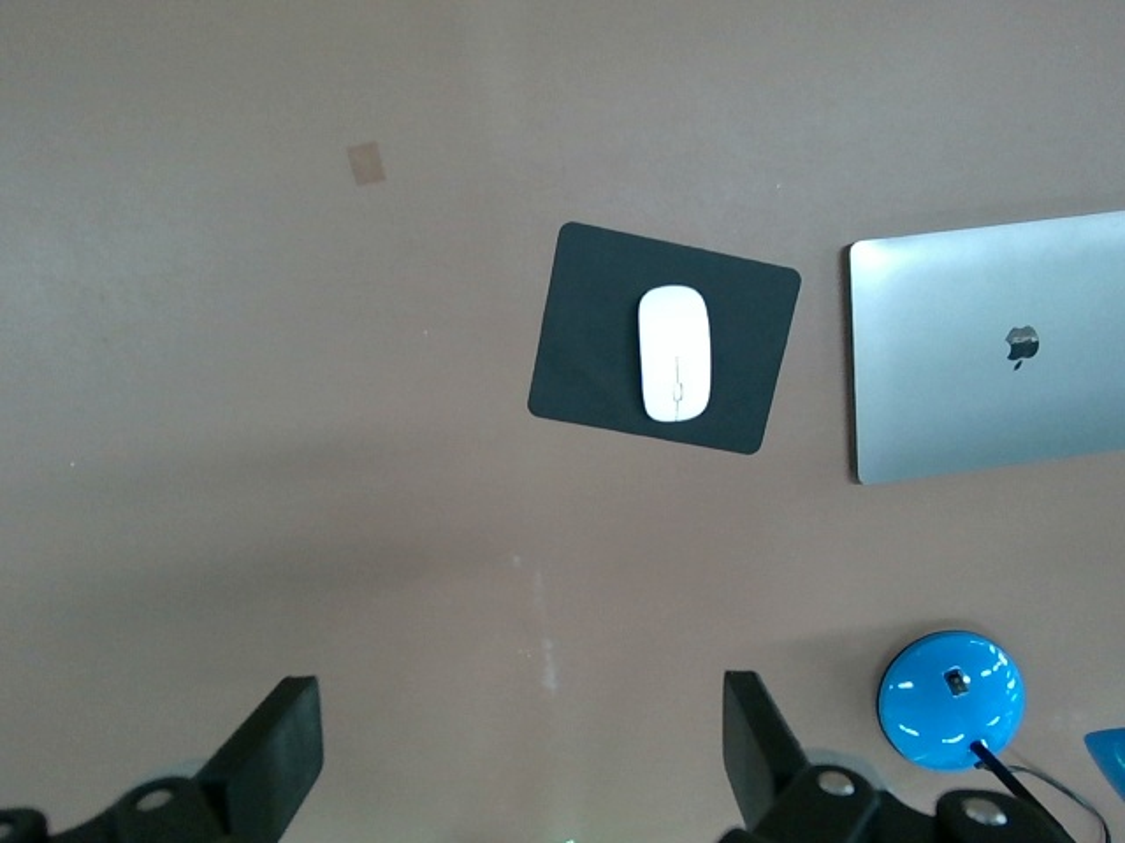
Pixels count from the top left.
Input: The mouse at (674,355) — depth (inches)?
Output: Roughly 22.3 inches.
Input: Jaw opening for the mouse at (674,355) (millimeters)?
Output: Roughly 58 millimeters.
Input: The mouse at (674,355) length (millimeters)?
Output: Roughly 112 millimeters.
